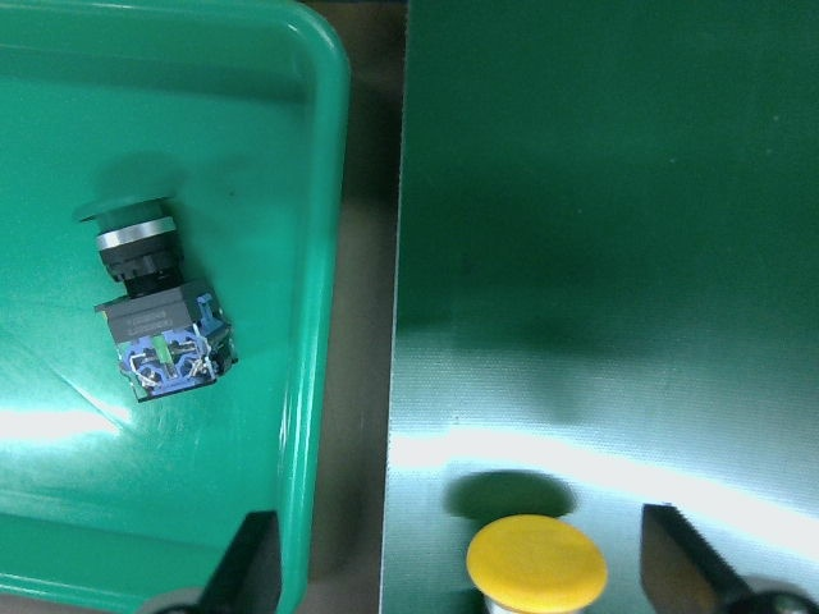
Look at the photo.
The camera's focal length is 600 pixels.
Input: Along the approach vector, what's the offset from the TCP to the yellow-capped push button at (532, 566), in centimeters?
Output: 0.7
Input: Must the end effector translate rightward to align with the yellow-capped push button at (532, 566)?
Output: Yes.
